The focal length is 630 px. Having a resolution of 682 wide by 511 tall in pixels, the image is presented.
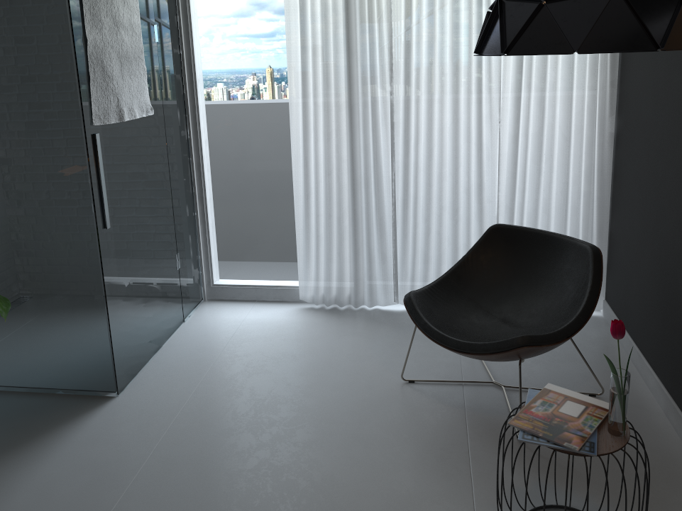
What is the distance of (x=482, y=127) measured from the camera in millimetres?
3531

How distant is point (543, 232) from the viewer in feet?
10.2

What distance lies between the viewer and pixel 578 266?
2925 millimetres

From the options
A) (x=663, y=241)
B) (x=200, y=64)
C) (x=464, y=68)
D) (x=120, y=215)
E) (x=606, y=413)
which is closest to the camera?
(x=606, y=413)

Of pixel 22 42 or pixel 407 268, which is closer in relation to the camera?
pixel 22 42

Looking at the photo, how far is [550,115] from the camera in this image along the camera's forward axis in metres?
3.48

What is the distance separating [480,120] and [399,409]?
164 centimetres

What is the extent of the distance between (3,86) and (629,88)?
3021 mm

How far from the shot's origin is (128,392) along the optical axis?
10.3 feet

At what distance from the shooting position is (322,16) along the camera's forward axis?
11.2 ft

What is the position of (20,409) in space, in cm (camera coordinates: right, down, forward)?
(-151, 72, 302)

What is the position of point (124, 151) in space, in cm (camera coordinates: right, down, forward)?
(-107, -51, 305)

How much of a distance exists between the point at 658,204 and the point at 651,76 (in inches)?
23.7

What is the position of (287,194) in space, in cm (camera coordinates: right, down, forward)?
(-34, -39, 397)

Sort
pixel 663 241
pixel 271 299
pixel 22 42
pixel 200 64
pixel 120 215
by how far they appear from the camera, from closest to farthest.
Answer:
pixel 22 42 < pixel 663 241 < pixel 120 215 < pixel 200 64 < pixel 271 299

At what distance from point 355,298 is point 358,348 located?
526mm

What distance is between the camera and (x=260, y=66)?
3.73m

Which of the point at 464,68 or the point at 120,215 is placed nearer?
the point at 120,215

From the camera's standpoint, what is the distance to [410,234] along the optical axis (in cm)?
384

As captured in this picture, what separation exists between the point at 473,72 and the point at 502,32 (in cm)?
201

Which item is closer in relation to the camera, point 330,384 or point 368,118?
point 330,384

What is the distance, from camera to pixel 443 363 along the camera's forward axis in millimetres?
3306

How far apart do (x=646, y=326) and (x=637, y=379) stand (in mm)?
264
